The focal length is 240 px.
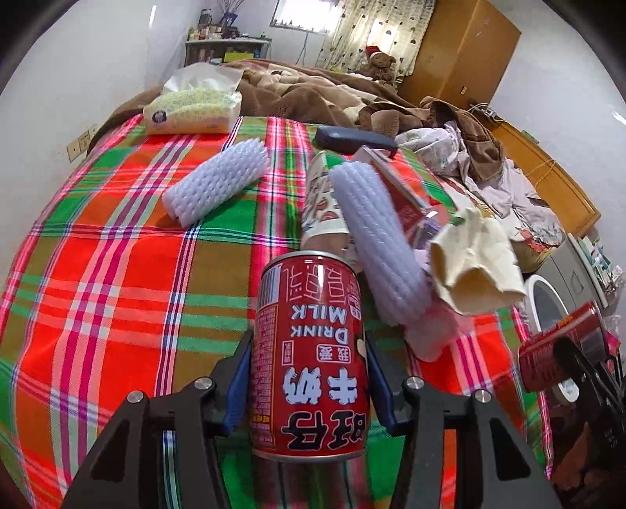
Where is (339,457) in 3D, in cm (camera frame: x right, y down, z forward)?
(1.0, 6.5, 6.6)

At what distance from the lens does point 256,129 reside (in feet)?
1.010

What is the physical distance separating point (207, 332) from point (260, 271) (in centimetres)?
5.7

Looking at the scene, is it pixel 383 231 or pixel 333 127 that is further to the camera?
pixel 333 127

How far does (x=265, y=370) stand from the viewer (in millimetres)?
84

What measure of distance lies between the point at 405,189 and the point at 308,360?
135 mm

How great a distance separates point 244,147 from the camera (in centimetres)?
19.5

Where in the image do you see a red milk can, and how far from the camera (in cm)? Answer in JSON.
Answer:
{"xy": [309, 356], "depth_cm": 8.1}

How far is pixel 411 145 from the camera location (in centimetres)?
55.5

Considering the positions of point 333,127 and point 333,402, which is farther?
point 333,127

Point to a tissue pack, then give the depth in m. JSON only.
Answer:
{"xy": [192, 112], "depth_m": 0.241}

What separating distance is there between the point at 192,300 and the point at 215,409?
0.091 m

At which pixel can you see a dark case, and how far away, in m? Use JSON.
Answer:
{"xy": [354, 137], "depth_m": 0.315}

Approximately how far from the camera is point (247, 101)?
0.391 meters

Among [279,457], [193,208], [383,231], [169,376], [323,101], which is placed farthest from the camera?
[323,101]

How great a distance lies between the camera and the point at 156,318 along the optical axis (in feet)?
0.413

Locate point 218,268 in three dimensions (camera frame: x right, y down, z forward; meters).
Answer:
(-0.064, -0.004, 0.159)

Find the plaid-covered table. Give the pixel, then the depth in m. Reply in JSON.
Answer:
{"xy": [117, 274], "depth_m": 0.132}

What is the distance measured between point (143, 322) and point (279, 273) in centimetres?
9.7

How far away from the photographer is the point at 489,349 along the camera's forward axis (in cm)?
17.5

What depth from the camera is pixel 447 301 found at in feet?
0.424
